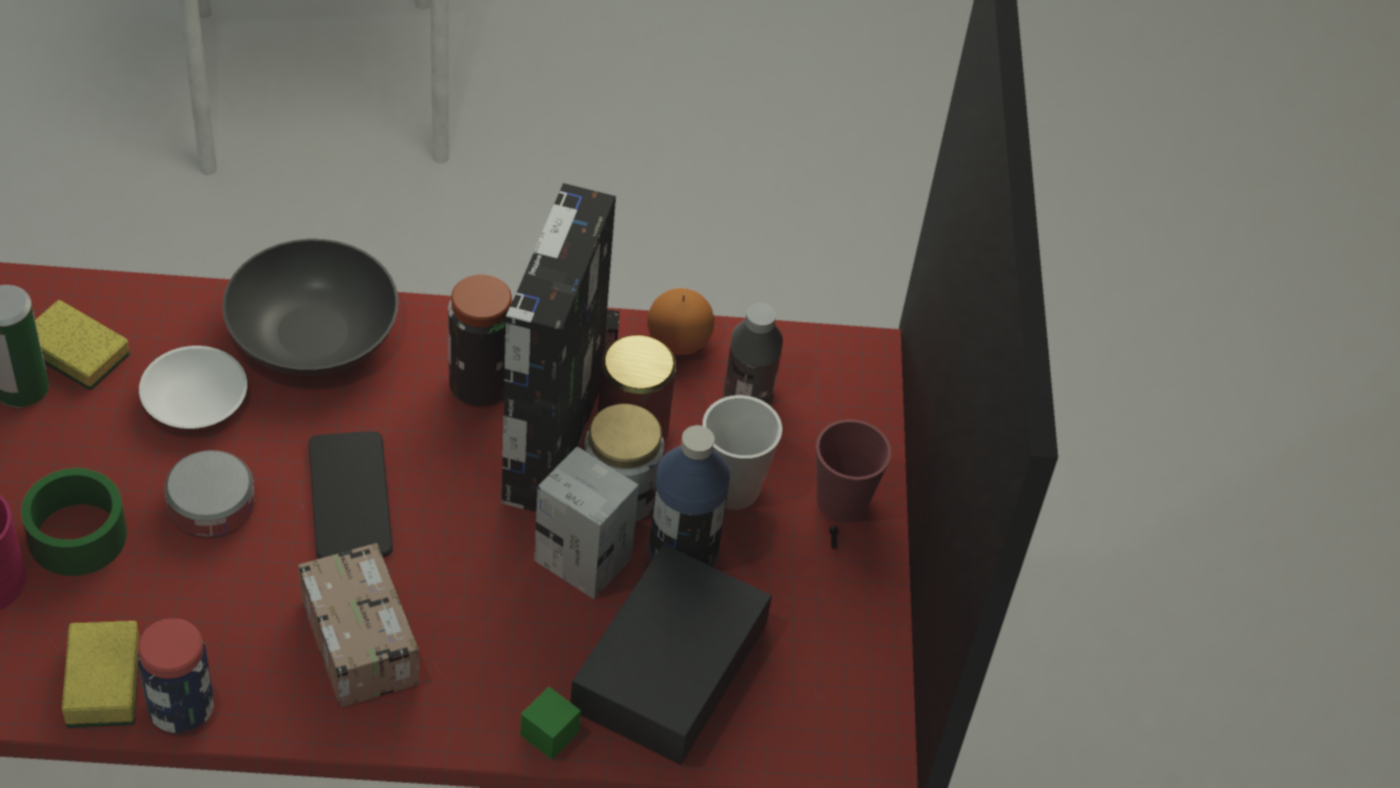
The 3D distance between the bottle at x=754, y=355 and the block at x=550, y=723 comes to 45 cm.
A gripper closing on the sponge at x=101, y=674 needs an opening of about 6 cm.
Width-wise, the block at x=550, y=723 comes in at 5 cm.
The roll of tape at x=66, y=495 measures 9 cm across.
